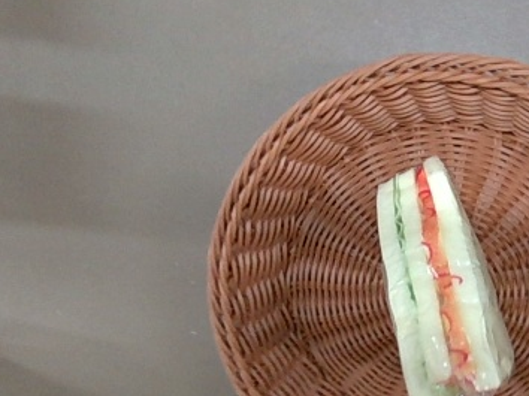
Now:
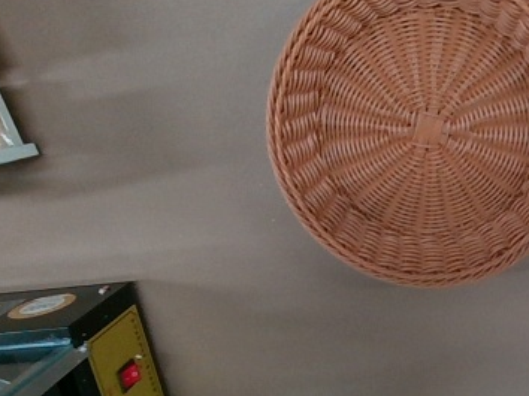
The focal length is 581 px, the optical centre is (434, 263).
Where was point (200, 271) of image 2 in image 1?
[72, 366]
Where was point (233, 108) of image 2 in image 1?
[187, 171]
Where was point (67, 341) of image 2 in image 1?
out of view
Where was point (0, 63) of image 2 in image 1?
out of view
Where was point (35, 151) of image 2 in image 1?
out of view
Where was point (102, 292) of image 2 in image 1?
out of view
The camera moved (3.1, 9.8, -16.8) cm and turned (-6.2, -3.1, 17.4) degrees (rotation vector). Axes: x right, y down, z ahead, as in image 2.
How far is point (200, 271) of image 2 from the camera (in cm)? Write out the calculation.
In image 1: (72, 366)
Lens distortion: small
Corrected for the turn = (72, 366) rotated by (6.2, 3.1, -17.4) degrees = (156, 394)
Parallax in y = 394 - 271 = 123 px
Pixels from centre = 394 - 263 = 131 px
Depth = (focal length × move down - pixels from centre × move ahead) / parallax = (581 × 9.8 - 131 × (-16.8)) / 123 = (5693.8 - (-2200.8)) / 123 = 7894.6 / 123 = 64.2 cm
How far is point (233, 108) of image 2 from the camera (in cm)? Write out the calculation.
In image 1: (187, 171)
Lens distortion: small
Corrected for the turn = (187, 171) rotated by (6.2, 3.1, -17.4) degrees = (194, 183)
Parallax in y = 183 - 108 = 75 px
Pixels from centre = 183 - 263 = -80 px
Depth = (focal length × move down - pixels from centre × move ahead) / parallax = (581 × 9.8 - (-80) × (-16.8)) / 75 = (5693.8 - 1344) / 75 = 4349.8 / 75 = 58.0 cm
